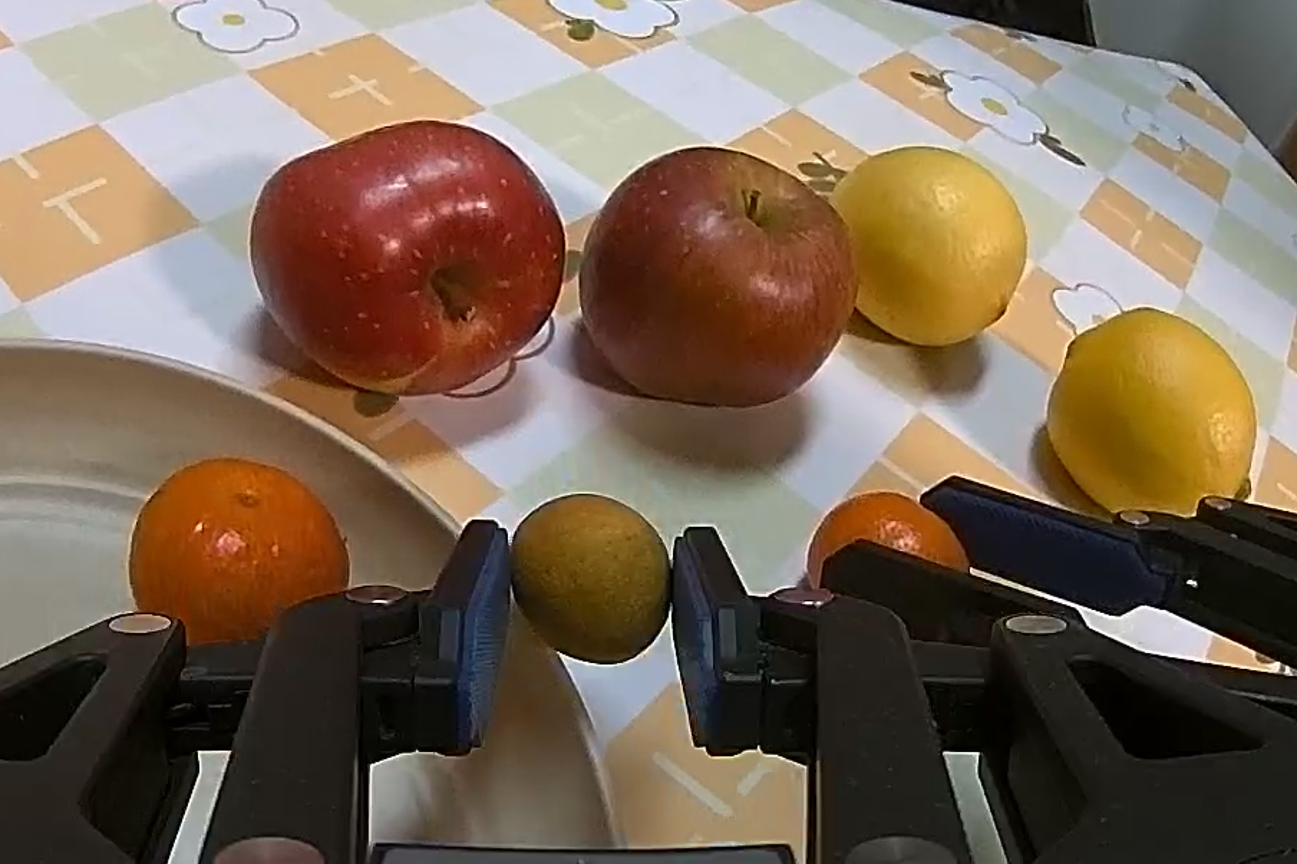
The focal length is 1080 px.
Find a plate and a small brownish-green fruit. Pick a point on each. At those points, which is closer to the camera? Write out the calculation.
Plate: at (5, 389), depth ≈ 19.2 cm
Small brownish-green fruit: at (588, 576), depth ≈ 14.3 cm
Depths: 14.3 < 19.2
Closer to the camera: small brownish-green fruit
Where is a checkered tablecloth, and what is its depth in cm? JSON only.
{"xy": [33, 131], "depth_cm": 28.2}
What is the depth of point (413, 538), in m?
0.20
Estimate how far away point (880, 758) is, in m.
0.07
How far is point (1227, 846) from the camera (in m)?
0.06
